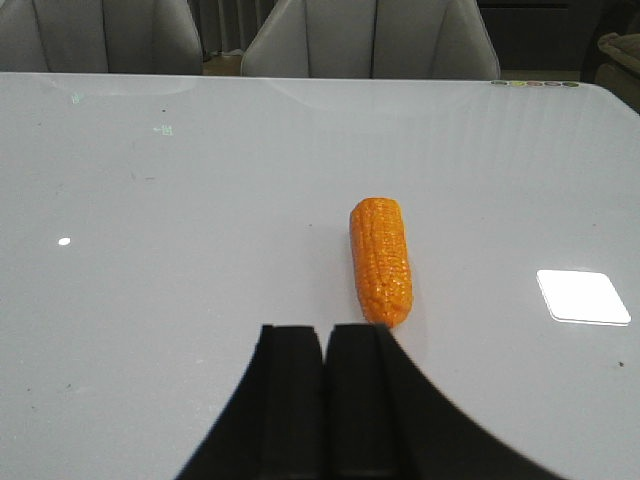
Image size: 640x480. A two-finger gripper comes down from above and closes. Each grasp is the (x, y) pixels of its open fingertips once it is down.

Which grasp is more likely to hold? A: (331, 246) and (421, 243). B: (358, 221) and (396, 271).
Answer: A

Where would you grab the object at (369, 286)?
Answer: [[339, 269], [418, 270]]

